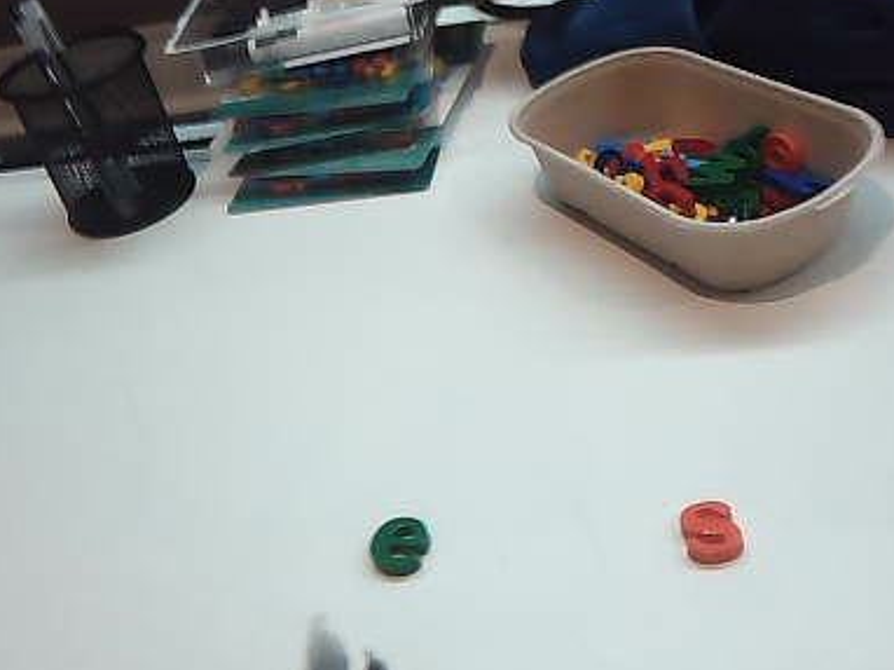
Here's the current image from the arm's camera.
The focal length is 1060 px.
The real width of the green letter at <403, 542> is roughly 2.3 cm.
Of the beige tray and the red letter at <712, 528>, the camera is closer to the red letter.
